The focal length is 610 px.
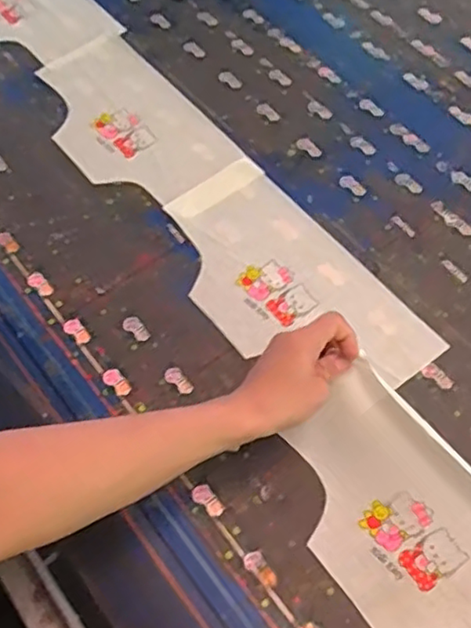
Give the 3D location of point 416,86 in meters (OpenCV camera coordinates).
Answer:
(0.228, -0.283, 0.839)

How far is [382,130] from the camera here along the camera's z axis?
0.79 metres

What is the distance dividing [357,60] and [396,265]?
34.0 centimetres

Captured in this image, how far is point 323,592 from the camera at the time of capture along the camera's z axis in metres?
0.50

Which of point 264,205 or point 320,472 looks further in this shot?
point 264,205

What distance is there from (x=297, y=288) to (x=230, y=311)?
7.6 cm

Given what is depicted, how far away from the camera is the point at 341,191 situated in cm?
73.7

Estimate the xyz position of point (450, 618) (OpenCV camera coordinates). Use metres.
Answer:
(0.174, 0.247, 0.478)

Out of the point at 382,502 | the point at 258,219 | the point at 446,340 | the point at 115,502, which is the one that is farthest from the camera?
the point at 258,219

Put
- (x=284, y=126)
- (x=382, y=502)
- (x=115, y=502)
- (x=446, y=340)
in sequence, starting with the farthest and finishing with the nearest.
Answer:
(x=284, y=126)
(x=446, y=340)
(x=382, y=502)
(x=115, y=502)

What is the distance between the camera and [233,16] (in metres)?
0.92

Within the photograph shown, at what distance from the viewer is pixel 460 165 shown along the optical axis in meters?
0.76

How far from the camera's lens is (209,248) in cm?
68.6

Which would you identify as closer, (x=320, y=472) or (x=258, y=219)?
(x=320, y=472)

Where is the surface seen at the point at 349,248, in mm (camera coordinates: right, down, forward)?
(123, -67, 688)

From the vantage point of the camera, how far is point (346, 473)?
0.55 metres

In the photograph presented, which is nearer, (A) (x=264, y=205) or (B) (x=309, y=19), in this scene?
(A) (x=264, y=205)

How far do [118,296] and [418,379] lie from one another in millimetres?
318

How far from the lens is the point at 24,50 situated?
2.847 feet

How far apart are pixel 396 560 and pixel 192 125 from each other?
0.56m

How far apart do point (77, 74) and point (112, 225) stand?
25.8 cm

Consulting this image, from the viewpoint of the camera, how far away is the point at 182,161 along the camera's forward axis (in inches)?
29.69

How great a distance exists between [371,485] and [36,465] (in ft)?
0.96
